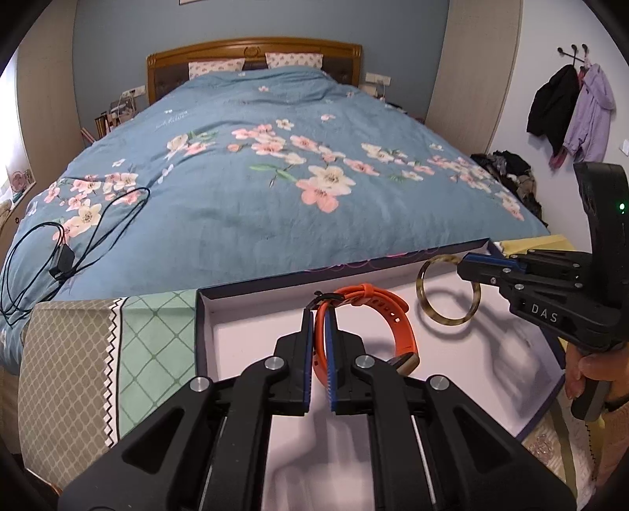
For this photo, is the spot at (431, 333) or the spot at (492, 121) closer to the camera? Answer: spot at (431, 333)
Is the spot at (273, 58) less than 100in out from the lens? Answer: Yes.
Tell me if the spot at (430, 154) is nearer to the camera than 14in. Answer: No.
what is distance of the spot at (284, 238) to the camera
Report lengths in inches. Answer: 13.9
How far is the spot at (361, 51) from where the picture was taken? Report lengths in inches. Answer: 61.0
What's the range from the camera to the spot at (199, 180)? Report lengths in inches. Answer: 15.1
